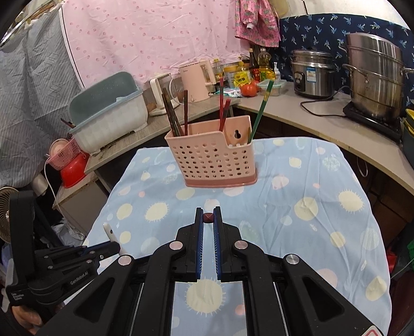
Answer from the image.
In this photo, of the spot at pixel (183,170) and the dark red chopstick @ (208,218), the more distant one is the spot at pixel (183,170).
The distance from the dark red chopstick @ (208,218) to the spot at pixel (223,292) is 182 millimetres.
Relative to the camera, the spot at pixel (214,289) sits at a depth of 214 millimetres.
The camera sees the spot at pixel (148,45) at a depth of 740 millimetres.
